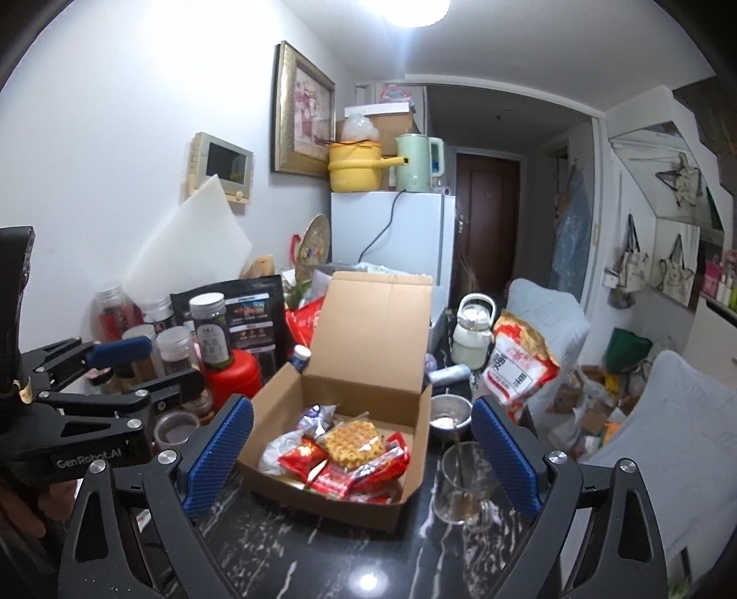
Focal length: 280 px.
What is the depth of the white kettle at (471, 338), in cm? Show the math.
True size ≈ 19.0 cm
Edges: (466, 365), (481, 293)
Apparent size = √((481 − 466)² + (365 − 293)²) = 74 px
Depth = focal length × true size ÷ apparent size = 280 × 19.0 ÷ 74 = 71.9 cm
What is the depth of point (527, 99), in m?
1.266
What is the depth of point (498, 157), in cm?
304.6
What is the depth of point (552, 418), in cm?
142.3
